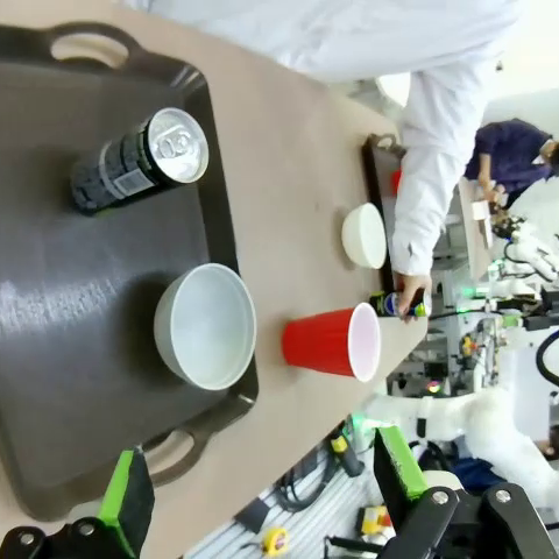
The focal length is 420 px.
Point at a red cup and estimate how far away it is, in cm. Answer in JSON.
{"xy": [338, 342], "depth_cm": 47.7}
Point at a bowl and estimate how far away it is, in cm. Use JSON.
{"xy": [206, 317], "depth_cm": 42.9}
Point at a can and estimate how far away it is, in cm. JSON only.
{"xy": [164, 150], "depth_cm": 26.3}
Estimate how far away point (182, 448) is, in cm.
41.5
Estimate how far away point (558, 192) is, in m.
2.995
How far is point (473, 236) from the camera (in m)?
2.126
